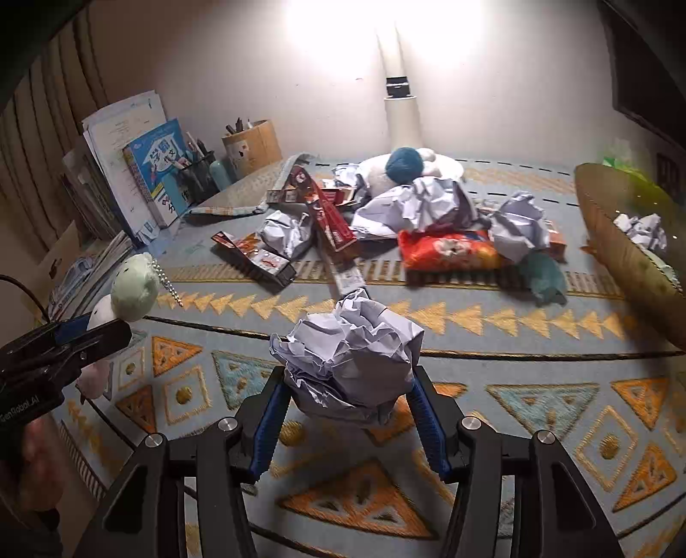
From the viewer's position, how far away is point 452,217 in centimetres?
18.9

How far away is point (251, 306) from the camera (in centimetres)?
22.2

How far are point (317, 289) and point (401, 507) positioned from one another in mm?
171

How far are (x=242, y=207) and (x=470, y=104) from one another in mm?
397

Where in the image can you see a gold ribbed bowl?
[609,241]

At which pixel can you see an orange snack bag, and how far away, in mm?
(450,253), 185 mm

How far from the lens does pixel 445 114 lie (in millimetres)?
322

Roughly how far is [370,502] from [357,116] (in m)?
0.487

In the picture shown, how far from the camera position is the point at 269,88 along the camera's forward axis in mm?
339

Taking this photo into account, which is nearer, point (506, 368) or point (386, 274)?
point (506, 368)

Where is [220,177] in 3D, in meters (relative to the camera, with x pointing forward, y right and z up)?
(0.421, -0.239, 0.240)

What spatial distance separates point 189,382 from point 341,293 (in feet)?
0.464

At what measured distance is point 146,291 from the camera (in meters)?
0.126

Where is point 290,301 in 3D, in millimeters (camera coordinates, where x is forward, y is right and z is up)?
(216, -45, 2)

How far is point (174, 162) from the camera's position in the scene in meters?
0.423

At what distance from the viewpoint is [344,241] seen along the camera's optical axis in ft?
0.627

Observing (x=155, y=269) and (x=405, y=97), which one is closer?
(x=155, y=269)

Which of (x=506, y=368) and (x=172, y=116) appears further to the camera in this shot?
(x=172, y=116)

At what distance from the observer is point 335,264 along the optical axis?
0.679ft
